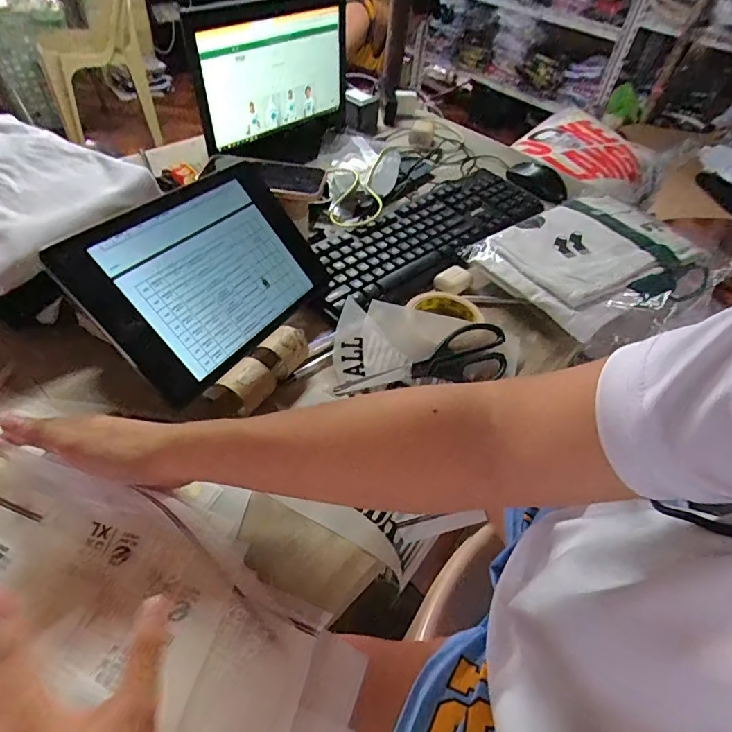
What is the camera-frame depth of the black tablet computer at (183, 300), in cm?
46.8
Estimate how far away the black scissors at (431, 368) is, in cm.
51.1
